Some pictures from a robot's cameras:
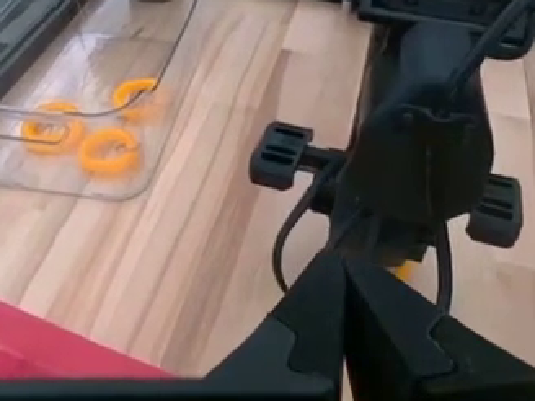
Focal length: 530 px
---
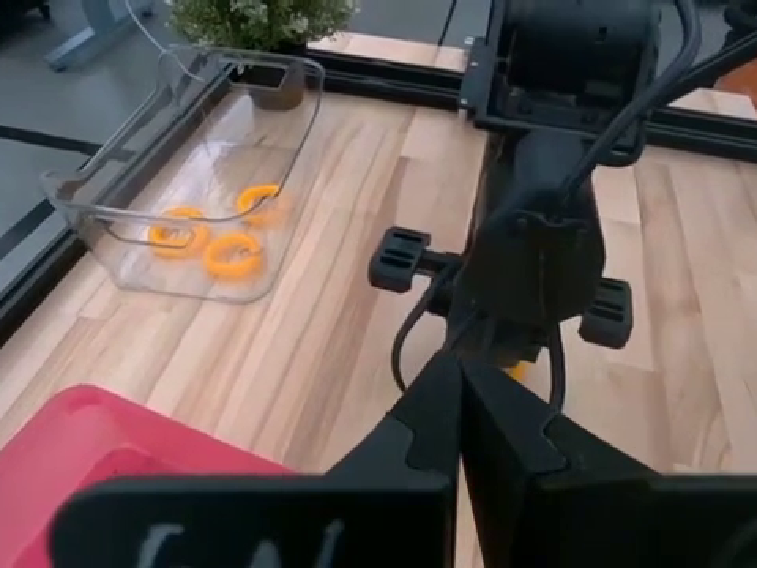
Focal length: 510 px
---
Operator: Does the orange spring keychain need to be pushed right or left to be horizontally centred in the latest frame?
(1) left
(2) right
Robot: 2
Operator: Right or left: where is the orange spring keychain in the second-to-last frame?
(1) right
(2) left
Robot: 2
